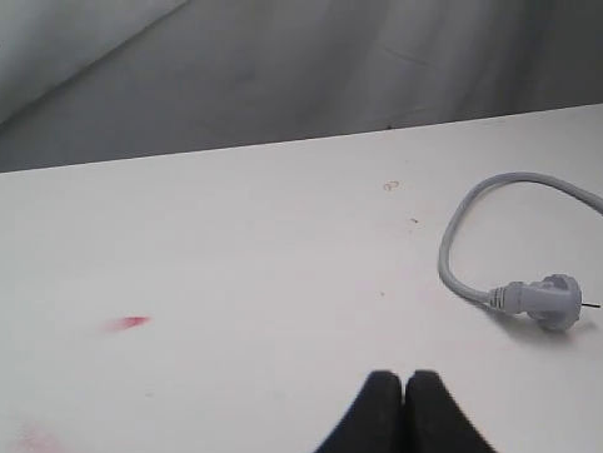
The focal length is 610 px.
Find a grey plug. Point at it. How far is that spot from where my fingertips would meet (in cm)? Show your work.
Where the fingertips would meet: pixel (402, 448), depth ≈ 12.0 cm
Grey plug: pixel (549, 300), depth ≈ 35.7 cm
Forward = object depth − fingertip depth = 35.7 − 12.0 = 23.7 cm
Right of the fingertips ≈ 8.8 cm
Down from the fingertips ≈ -1.9 cm
Distance = √(forward² + right² + down²) = √(23.7² + 8.8² + (-1.9)²) = 25.4 cm
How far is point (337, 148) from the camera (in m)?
0.64
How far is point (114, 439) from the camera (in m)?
0.35
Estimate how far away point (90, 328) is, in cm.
42.9
